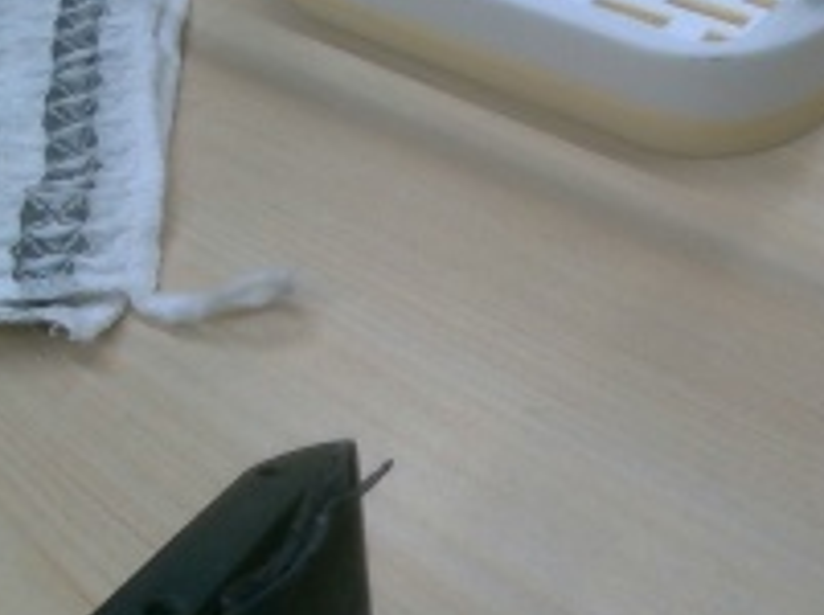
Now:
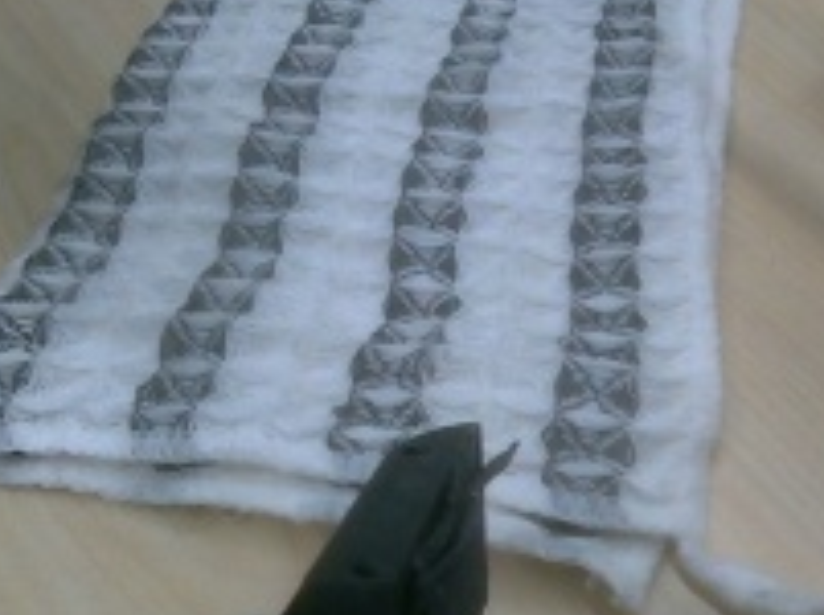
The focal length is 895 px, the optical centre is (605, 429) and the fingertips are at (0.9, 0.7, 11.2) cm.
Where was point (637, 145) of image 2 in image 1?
[96, 52]
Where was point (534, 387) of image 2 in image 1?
[7, 224]
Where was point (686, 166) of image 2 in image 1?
[138, 57]
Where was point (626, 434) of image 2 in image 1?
[81, 235]
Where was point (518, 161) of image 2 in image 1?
[2, 89]
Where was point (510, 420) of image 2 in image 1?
out of view
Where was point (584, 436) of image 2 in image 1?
[49, 245]
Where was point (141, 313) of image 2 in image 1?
out of view
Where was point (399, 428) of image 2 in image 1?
out of view
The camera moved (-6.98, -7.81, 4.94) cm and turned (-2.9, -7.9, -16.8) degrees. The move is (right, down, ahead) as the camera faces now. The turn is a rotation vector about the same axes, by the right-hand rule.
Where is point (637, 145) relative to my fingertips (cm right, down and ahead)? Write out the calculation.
Match in image 1: (96, 52)
Lens distortion: small
Without the rotation = (96, 52) rotated by (2.9, 7.9, 16.8) degrees = (365, -89)
Disparity in x = 365 - 637 = -272 px
Pixels from centre = 365 - 605 = -240 px
Depth = (focal length * move right - pixels from centre * move ahead) / disparity = (895 * (-6.98) - (-240) * 4.94) / (-272) = (-6247.1 - (-1185.6)) / (-272) = -5061.5 / (-272) = 18.6 cm
Right of the camera = (x - centre x) * depth / focal length = (637 - 605) * 18.6 / 895 = 0.7 cm
Down from the camera = (y - centre y) * depth / focal length = (145 - 429) * 18.6 / 895 = -5.9 cm
Offset = (right, down, depth) - fingertips = (0.7, -5.9, 18.6) - (0.9, 0.7, 11.2) = (-0.2, -6.6, 7.4) cm
Would closing now pinch that exact spot? no
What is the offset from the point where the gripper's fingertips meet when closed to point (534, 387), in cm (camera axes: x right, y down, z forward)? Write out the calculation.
Match in image 1: (7, 224)
Lens distortion: small
Without the rotation = (7, 224) rotated by (2.9, 7.9, 16.8) degrees = (245, 54)
Disparity in y = 54 - 387 = -333 px
Pixels from centre = 54 - 429 = -375 px
Depth = (focal length * move down - pixels from centre * move ahead) / disparity = (895 * (-7.81) - (-375) * 4.94) / (-333) = (-6989.95 - (-1852.5)) / (-333) = -5137.45 / (-333) = 15.4 cm
Right of the camera = (x - centre x) * depth / focal length = (534 - 605) * 15.4 / 895 = -1.2 cm
Down from the camera = (y - centre y) * depth / focal length = (387 - 429) * 15.4 / 895 = -0.7 cm
Offset = (right, down, depth) - fingertips = (-1.2, -0.7, 15.4) - (0.9, 0.7, 11.2) = (-2.1, -1.4, 4.2) cm
Would closing now pinch that exact spot? no
